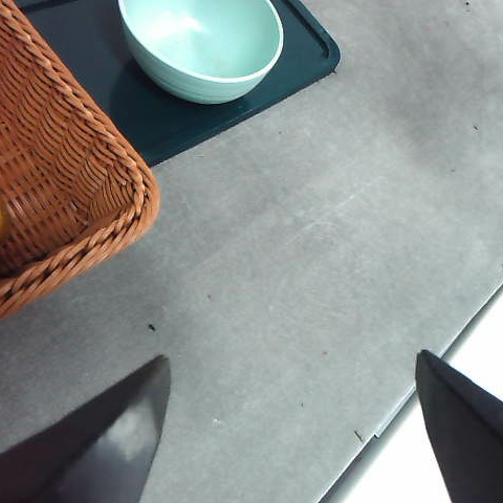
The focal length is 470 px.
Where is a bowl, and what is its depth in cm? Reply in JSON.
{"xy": [206, 51], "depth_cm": 40.5}
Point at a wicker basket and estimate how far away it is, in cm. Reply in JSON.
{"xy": [81, 193], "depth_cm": 30.2}
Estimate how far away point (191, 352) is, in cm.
30.9
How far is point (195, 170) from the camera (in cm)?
36.3
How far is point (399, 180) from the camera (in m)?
0.436
